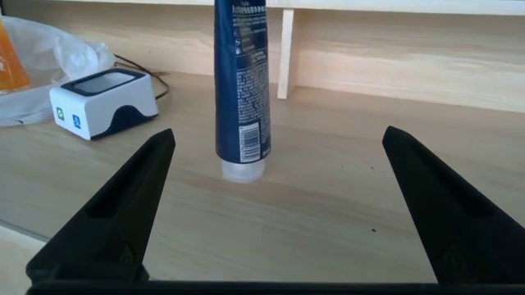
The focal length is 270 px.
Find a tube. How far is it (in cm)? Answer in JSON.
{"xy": [242, 90], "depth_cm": 22.2}
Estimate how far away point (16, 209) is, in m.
0.23
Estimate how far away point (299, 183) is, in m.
0.28
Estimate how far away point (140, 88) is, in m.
0.38
